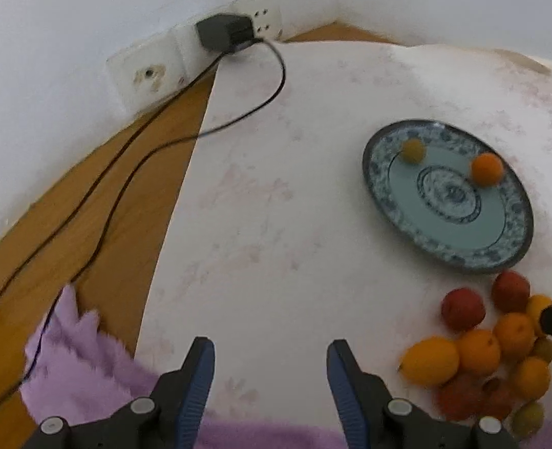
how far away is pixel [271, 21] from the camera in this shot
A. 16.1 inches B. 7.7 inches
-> A. 16.1 inches
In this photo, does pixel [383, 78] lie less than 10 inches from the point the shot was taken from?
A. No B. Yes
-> A. No
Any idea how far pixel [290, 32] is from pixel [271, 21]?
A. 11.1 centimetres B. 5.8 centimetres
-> B. 5.8 centimetres
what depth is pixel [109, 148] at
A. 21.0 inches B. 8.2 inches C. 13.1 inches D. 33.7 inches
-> C. 13.1 inches
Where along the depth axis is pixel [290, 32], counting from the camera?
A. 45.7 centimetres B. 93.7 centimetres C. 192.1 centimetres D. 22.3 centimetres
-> A. 45.7 centimetres
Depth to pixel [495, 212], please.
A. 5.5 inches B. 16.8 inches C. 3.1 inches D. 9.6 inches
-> D. 9.6 inches
